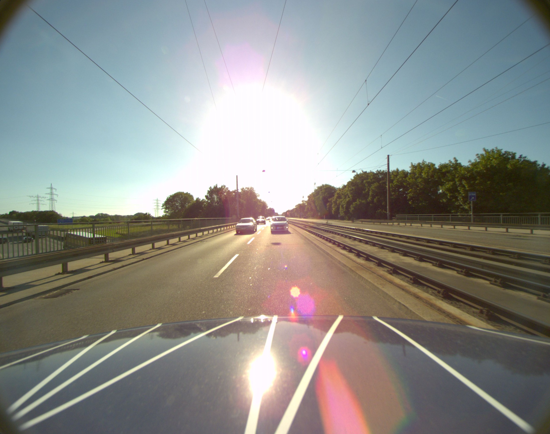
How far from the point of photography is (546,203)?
62.3 ft

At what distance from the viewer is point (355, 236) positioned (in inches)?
490

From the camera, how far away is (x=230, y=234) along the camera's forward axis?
1888cm

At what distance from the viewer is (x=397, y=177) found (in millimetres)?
37886

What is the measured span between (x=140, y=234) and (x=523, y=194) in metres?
33.2

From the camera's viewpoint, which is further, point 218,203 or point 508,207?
point 218,203

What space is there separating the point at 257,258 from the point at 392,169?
43995mm

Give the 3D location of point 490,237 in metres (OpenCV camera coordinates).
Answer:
(14.10, 1.17, 12.67)

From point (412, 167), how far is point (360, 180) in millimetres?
15416

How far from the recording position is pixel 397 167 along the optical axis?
4111cm

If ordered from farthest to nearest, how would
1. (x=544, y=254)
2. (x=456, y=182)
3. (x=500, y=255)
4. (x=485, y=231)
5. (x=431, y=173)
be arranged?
(x=431, y=173) → (x=456, y=182) → (x=485, y=231) → (x=544, y=254) → (x=500, y=255)

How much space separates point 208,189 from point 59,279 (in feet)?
162

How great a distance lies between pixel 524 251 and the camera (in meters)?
7.80

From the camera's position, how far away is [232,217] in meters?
49.0

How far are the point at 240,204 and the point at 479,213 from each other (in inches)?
2139

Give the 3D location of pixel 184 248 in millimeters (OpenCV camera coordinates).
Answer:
(-5119, 1642, 10752)

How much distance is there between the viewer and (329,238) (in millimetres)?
12948

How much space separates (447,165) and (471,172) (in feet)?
21.0

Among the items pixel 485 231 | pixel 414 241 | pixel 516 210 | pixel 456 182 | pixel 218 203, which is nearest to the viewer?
pixel 414 241

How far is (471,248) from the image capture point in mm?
7575

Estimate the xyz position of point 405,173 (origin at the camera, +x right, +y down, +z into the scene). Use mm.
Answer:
(23583, -8227, 35104)

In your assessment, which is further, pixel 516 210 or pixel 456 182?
pixel 456 182

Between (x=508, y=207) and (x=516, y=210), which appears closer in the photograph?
(x=516, y=210)
